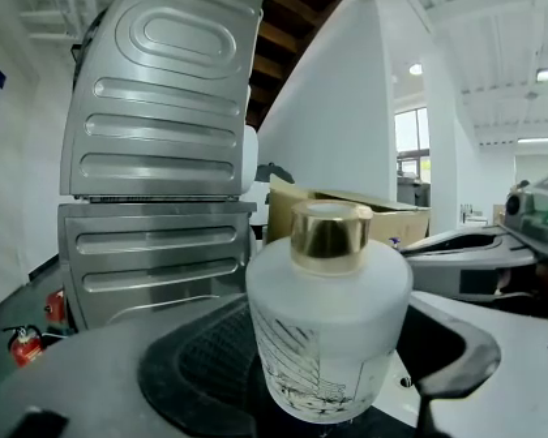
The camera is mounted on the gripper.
How far is the ribbed metal appliance @ [159, 157] from me, looking through this camera? [inches]
Don't guess: give 'skip' if it isn't shown.
18.0
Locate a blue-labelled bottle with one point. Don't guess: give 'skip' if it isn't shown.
skip
Compute the depth of the spot at pixel [376, 67] in camera coordinates. [inches]
34.7
